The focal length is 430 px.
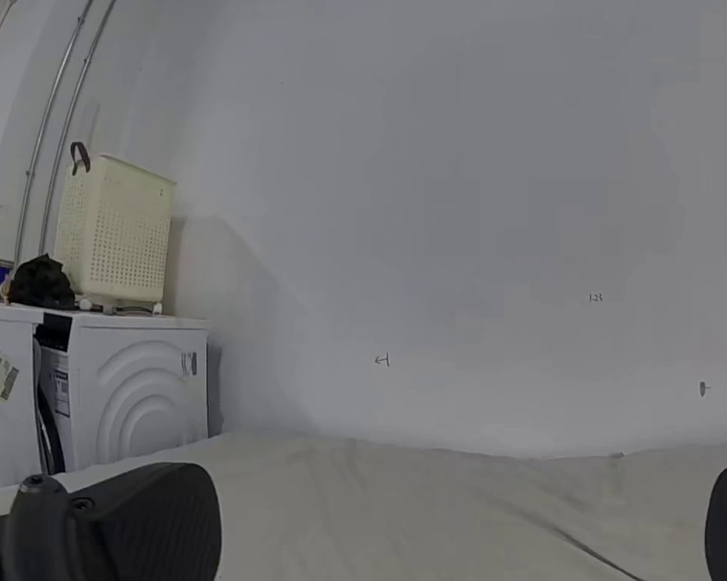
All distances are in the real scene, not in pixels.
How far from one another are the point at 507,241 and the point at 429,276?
0.855 ft

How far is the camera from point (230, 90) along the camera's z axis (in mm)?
1685

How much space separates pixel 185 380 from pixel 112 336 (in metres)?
0.337

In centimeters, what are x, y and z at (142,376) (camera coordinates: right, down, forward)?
(-63.4, 24.8, 114.6)

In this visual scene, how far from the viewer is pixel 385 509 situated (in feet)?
2.521

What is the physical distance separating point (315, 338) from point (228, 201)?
63.9cm

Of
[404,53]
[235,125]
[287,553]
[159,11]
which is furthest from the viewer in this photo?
[159,11]

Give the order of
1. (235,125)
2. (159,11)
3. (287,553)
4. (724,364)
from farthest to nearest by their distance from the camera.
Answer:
(159,11) → (235,125) → (724,364) → (287,553)

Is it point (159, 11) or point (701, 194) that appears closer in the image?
point (701, 194)

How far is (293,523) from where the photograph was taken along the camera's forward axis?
69.8cm

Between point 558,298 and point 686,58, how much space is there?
3.228ft

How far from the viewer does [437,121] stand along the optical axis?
4.396ft

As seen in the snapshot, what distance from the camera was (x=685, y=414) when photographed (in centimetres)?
99.2

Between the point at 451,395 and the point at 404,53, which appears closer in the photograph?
the point at 451,395

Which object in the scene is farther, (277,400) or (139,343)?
(277,400)

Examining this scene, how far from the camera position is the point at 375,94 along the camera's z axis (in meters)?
1.431

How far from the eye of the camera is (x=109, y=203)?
126.9 cm

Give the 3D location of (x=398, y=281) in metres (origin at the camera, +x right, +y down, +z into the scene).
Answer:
(0.106, -0.028, 1.343)

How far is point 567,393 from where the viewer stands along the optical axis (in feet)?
3.707

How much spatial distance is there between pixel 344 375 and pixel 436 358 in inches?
12.04

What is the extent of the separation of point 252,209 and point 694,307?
1522mm

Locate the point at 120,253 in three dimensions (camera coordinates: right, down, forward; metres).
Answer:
(-0.823, -0.104, 1.335)

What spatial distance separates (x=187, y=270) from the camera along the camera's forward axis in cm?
166.6
